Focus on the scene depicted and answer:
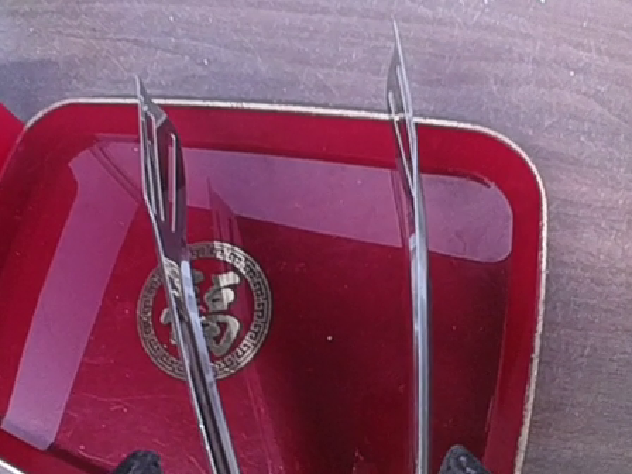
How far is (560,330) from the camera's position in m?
0.157

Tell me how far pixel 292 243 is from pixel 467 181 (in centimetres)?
7.3

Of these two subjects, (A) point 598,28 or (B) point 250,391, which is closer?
(B) point 250,391

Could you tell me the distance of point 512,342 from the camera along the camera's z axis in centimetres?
15.5

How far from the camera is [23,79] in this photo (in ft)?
0.830

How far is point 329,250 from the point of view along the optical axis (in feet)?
0.590

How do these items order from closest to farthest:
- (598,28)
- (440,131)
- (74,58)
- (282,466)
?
(282,466), (440,131), (598,28), (74,58)

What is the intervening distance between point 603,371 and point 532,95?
0.121 meters

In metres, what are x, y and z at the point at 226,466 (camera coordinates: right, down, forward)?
(-0.030, 0.081, 0.153)

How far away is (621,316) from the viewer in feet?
0.505

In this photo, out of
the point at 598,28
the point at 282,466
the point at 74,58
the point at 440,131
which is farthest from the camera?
the point at 74,58

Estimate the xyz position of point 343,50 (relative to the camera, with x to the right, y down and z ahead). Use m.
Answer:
(0.014, -0.090, 0.218)

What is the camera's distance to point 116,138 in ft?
0.708

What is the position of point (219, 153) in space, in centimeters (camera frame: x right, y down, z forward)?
(-4.2, -3.7, 20.4)

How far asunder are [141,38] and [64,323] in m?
0.164

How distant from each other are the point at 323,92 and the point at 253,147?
0.042m

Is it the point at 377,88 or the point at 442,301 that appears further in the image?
the point at 377,88

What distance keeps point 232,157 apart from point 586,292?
0.154 metres

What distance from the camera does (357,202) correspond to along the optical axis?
18.6 cm

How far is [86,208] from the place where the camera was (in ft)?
0.670

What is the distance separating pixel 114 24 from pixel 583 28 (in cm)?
26.8

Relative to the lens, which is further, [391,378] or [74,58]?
[74,58]

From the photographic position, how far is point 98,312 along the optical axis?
184 millimetres
